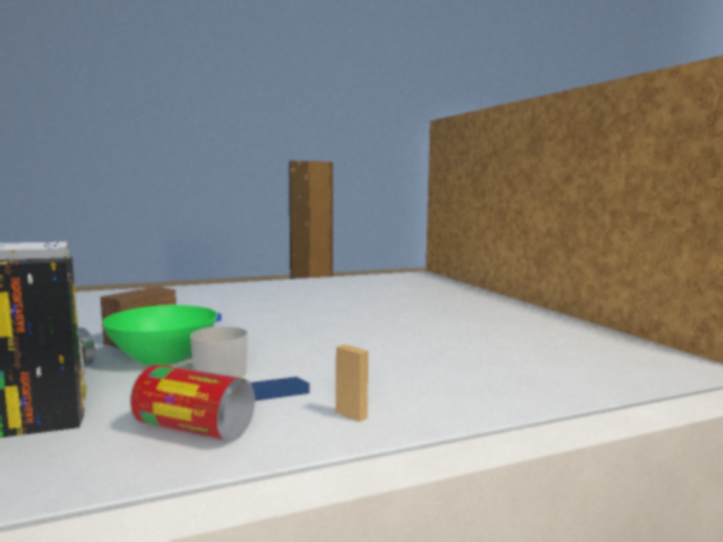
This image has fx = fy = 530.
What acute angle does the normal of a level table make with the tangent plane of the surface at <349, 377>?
0°

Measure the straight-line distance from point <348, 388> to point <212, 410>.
6.2 in

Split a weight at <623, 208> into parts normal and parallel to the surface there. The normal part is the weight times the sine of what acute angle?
0°

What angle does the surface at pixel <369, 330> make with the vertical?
90°

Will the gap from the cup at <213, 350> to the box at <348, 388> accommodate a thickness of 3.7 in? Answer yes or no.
Yes

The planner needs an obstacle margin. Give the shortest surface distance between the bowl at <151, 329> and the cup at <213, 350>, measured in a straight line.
0.3 in

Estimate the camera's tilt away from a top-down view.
81°

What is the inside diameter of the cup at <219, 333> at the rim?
3.0 in

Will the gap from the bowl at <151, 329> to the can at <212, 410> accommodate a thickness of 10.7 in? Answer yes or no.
No

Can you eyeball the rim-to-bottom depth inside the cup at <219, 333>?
2.0 in

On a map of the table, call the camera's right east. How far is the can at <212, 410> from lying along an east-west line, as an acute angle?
21°

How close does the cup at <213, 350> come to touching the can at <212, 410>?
3.4 in

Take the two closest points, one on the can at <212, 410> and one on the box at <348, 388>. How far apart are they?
3.8 in

